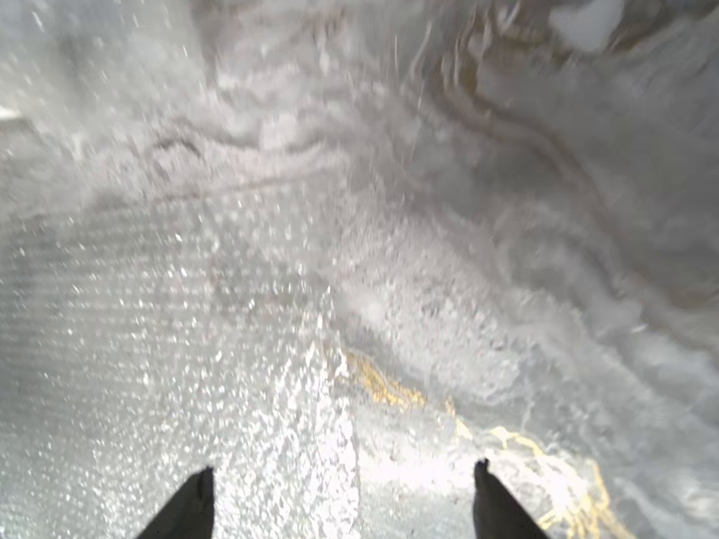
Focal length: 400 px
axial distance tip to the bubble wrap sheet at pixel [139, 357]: 14.6 centimetres
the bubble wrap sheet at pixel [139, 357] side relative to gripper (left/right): Left
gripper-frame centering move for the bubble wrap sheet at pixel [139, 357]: 13.9 centimetres left, then 7.1 centimetres down
